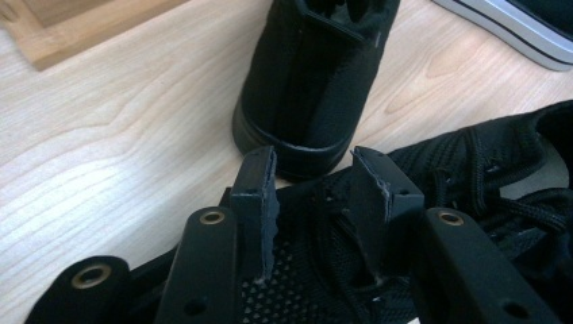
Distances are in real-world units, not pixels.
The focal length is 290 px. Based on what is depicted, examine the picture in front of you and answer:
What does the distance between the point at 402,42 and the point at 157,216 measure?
250 millimetres

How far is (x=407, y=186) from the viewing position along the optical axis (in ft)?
0.257

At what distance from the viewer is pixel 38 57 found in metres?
0.197

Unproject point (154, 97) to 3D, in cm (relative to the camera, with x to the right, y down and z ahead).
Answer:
(-9.5, -4.7, 21.1)

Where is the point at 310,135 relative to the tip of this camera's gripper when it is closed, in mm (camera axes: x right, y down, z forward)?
(3, -22, 49)

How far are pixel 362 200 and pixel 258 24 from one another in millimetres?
206

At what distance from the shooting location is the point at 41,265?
16.7cm

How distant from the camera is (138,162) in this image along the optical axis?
0.194 metres

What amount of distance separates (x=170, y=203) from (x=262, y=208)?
0.132 m

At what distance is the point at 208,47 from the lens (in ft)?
0.761

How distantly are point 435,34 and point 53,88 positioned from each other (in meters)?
0.320

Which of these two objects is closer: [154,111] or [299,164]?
[299,164]

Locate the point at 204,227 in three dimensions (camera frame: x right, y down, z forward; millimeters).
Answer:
(-20, 16, 71)

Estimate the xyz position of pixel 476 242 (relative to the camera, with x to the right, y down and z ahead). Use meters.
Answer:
(0.041, 0.017, 0.064)

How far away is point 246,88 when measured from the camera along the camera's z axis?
174 mm

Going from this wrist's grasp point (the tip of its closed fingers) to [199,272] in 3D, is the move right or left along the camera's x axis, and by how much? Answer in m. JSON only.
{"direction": "left", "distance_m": 0.027}

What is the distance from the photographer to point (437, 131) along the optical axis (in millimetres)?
240

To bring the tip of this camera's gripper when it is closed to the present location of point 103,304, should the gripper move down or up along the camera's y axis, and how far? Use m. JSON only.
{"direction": "down", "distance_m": 0.018}

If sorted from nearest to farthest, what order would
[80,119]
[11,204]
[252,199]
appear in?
[252,199], [11,204], [80,119]

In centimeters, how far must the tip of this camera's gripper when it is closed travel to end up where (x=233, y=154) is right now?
10.5

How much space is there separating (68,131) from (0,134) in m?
0.038

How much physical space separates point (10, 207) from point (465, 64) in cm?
36.4

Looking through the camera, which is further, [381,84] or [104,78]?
[381,84]

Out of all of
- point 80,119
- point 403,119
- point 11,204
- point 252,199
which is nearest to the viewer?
point 252,199

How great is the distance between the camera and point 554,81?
27.8 centimetres

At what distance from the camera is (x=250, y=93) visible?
0.169m

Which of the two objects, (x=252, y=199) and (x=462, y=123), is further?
(x=462, y=123)
